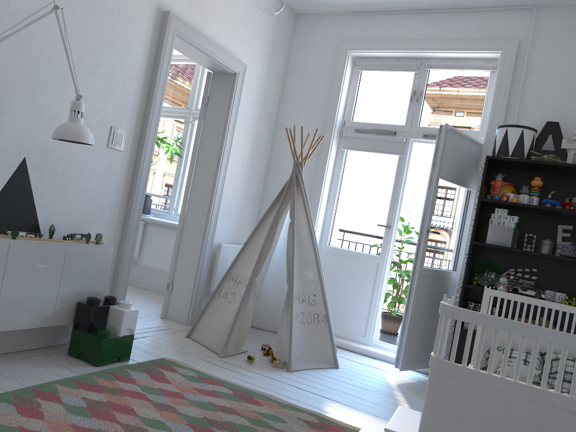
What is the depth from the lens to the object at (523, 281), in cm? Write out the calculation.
Edges: (507, 281), (537, 281)
Real size across the view ≈ 20.8 cm
Apparent size = 537 - 507 = 30 px
Focal length ≈ 500 px
Depth = focal length * real size / apparent size = 500 * 20.8 / 30 = 346.7 cm
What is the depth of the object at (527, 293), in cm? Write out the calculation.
Edges: (511, 288), (545, 296)
Real size across the view ≈ 23.6 cm
Apparent size = sqrt((545 - 511)^2 + (296 - 288)^2) = 35 px
Depth = focal length * real size / apparent size = 500 * 23.6 / 35 = 337.1 cm
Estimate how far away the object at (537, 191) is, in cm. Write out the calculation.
Edges: (538, 176), (532, 205)
Real size across the view ≈ 19.9 cm
Apparent size = sqrt((538 - 532)^2 + (205 - 176)^2) = 30 px
Depth = focal length * real size / apparent size = 500 * 19.9 / 30 = 331.7 cm
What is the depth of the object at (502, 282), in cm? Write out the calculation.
Edges: (507, 271), (504, 292)
Real size across the view ≈ 14.2 cm
Apparent size = sqrt((507 - 504)^2 + (292 - 271)^2) = 21 px
Depth = focal length * real size / apparent size = 500 * 14.2 / 21 = 338.1 cm
